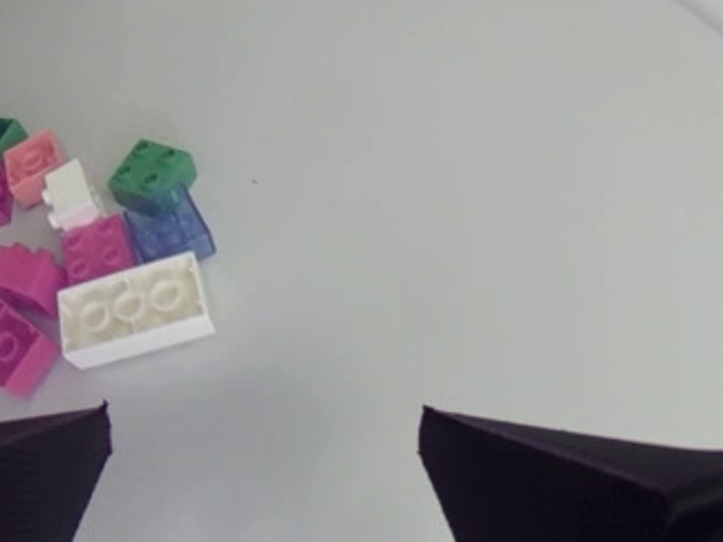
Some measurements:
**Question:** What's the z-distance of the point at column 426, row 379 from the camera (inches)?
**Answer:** 8.2

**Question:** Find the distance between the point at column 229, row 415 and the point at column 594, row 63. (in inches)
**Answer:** 13.0

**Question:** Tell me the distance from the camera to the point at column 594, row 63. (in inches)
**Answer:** 12.6

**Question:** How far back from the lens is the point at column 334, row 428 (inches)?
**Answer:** 7.8

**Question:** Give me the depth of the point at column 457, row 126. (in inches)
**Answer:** 10.9

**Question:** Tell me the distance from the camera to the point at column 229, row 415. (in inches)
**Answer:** 7.7

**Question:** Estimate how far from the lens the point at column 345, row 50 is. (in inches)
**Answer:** 11.9

